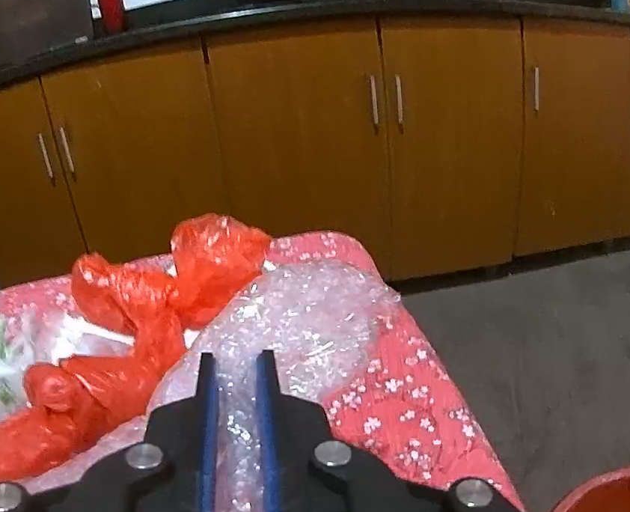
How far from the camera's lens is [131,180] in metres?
0.990

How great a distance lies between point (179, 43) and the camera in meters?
0.874

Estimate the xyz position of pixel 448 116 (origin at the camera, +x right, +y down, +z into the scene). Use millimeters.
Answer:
(328, -328, 1035)

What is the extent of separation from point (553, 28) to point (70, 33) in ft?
4.725

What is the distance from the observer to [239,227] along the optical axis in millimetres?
310

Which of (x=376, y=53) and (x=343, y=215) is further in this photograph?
(x=343, y=215)

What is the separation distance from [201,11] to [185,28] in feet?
1.803

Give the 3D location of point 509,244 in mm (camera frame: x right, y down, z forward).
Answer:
(560, -32, 1236)

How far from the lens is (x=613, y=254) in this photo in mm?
1345

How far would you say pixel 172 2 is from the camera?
1.273 m

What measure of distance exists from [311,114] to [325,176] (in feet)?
0.491

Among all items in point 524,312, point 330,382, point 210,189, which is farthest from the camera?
point 524,312

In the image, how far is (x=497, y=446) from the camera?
0.811 m

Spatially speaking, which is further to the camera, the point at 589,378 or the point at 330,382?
the point at 589,378

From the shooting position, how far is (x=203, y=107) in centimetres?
94.5

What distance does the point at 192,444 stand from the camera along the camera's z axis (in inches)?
3.19

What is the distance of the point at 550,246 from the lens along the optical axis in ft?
4.162

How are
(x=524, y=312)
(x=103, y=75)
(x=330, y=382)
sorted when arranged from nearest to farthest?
1. (x=330, y=382)
2. (x=103, y=75)
3. (x=524, y=312)

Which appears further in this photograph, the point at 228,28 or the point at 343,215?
the point at 343,215

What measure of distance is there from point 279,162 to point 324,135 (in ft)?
0.390

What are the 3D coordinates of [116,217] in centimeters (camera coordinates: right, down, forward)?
(-47.2, -9.4, 102.6)

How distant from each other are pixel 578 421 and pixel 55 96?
53.22 inches

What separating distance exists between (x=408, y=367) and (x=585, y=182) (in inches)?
45.65
